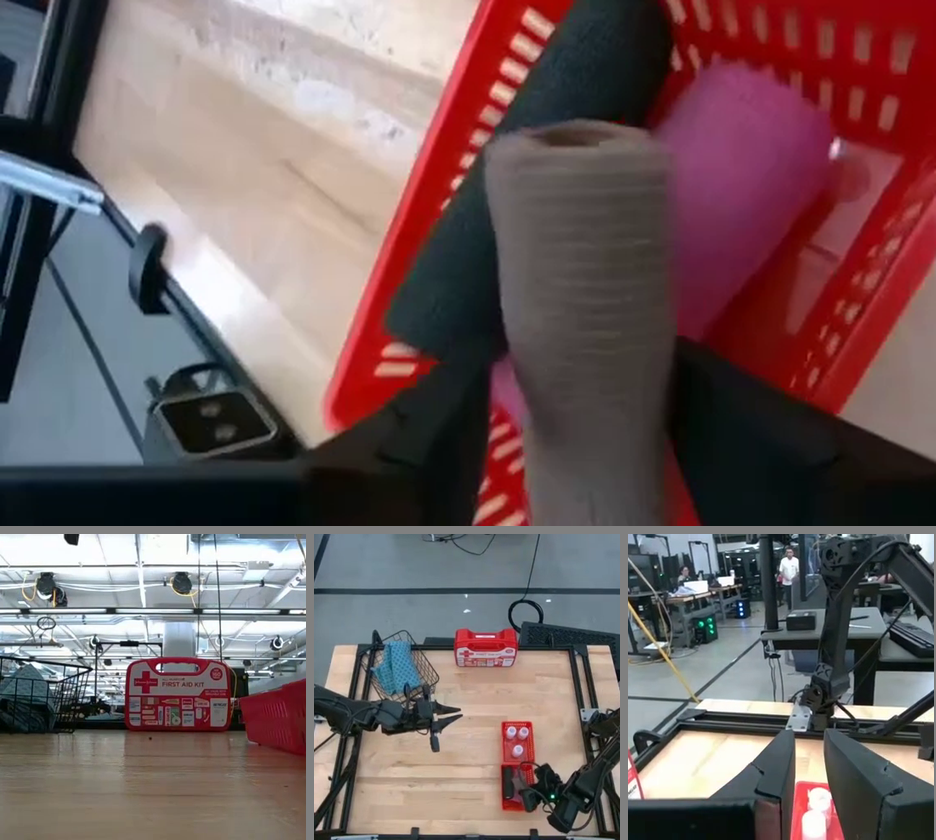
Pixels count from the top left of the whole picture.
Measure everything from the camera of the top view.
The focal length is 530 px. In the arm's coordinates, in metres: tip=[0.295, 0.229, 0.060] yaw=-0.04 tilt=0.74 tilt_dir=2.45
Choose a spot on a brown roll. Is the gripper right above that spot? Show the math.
Brown roll: pixel (581, 280)
Spot straight below the gripper: (575, 356)
Gap right in the image ≈ 0.016 m
Gap up in the image ≈ 0.015 m
Image right, in the arm's axes = (cos(yaw), sin(yaw)) = (cos(-0.04), sin(-0.04)) = (0.999, -0.040)
Image up, in the arm's axes = (-sin(yaw), cos(yaw)) = (0.040, 0.999)
Move = gap right * image right + gap up * image up = 0.016 * (0.999, -0.040) + 0.015 * (0.040, 0.999) = (0.017, 0.014) m
New position = tip + move = (0.295, 0.229) + (0.017, 0.014) = (0.312, 0.243) m
Length of the move = sqrt(0.017^2 + 0.014^2) = 0.022 m
Lined up (within 0.02 m)? 0.022 >= 0.02, so no
